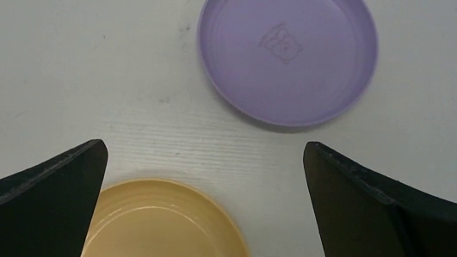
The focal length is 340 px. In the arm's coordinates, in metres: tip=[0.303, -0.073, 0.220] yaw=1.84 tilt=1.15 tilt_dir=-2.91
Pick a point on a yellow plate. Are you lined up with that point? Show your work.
Yellow plate: pixel (164, 249)
Going straight down, the gripper lands at: (199, 177)
Offset right in the image: about -0.033 m
Offset up in the image: about -0.070 m
Image right, in the arm's axes = (cos(yaw), sin(yaw)) = (cos(1.84), sin(1.84)) = (-0.266, 0.964)
Image up, in the arm's axes = (-sin(yaw), cos(yaw)) = (-0.964, -0.266)
Move = offset right * image right + offset up * image up = -0.033 * (-0.266, 0.964) + (-0.070) * (-0.964, -0.266) = (0.076, -0.013) m
New position = tip + move = (0.303, -0.073) + (0.076, -0.013) = (0.379, -0.086) m
Length of the move = sqrt(0.076^2 + (-0.013)^2) = 0.077 m
Lined up (within 0.02 m)? 0.077 >= 0.02, so no
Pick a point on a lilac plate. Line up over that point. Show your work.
Lilac plate: pixel (288, 42)
Going straight down, the gripper lands at: (199, 177)
Offset right in the image: about 0.100 m
Offset up in the image: about 0.152 m
Image right, in the arm's axes = (cos(yaw), sin(yaw)) = (cos(1.84), sin(1.84)) = (-0.266, 0.964)
Image up, in the arm's axes = (-sin(yaw), cos(yaw)) = (-0.964, -0.266)
Move = offset right * image right + offset up * image up = 0.100 * (-0.266, 0.964) + 0.152 * (-0.964, -0.266) = (-0.173, 0.056) m
New position = tip + move = (0.303, -0.073) + (-0.173, 0.056) = (0.130, -0.017) m
Length of the move = sqrt((-0.173)^2 + 0.056^2) = 0.182 m
Already lined up (within 0.02 m)? 0.182 >= 0.02, so no
